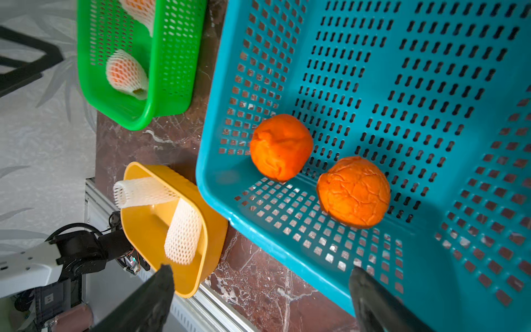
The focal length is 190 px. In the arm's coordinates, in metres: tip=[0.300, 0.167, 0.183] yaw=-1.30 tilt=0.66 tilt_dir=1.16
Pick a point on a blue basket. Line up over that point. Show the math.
Blue basket: pixel (218, 187)
Spot straight below the gripper: (321, 208)
Error right in the image: about -0.102 m
Error up in the image: about 0.021 m
Image right, in the arm's axes = (cos(yaw), sin(yaw)) = (cos(-1.30), sin(-1.30)) = (0.267, -0.964)
Image up, in the arm's axes = (-sin(yaw), cos(yaw)) = (0.964, 0.267)
Move = error right * image right + error up * image up = -0.102 * (0.267, -0.964) + 0.021 * (0.964, 0.267) = (-0.007, 0.104) m
Goal = tip + move = (0.300, 0.167) + (-0.007, 0.104) = (0.293, 0.271) m
Distance to move = sqrt((-0.007)^2 + 0.104^2) = 0.104 m
Lined up to begin with (within 0.02 m)? 0.104 >= 0.02, so no
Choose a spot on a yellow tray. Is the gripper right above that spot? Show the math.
Yellow tray: pixel (143, 230)
Spot straight below the gripper: (321, 208)
Error right in the image: about -0.377 m
Error up in the image: about -0.101 m
Image right, in the arm's axes = (cos(yaw), sin(yaw)) = (cos(-1.30), sin(-1.30)) = (0.267, -0.964)
Image up, in the arm's axes = (-sin(yaw), cos(yaw)) = (0.964, 0.267)
Move = error right * image right + error up * image up = -0.377 * (0.267, -0.964) + (-0.101) * (0.964, 0.267) = (-0.198, 0.336) m
Goal = tip + move = (0.300, 0.167) + (-0.198, 0.336) = (0.102, 0.503) m
Distance to move = sqrt((-0.198)^2 + 0.336^2) = 0.390 m
Lined up (within 0.02 m)? 0.390 >= 0.02, so no
